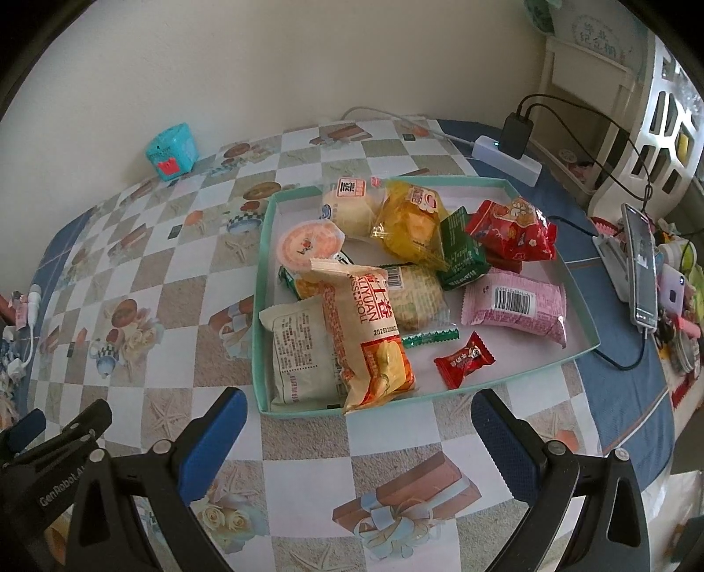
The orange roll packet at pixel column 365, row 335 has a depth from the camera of 15.2 centimetres.
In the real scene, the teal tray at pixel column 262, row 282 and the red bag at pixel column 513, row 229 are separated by 22.0 centimetres, point to point.
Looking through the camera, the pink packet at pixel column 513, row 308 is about 18.5 centimetres away.
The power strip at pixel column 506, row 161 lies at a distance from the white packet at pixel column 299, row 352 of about 39.8 centimetres.
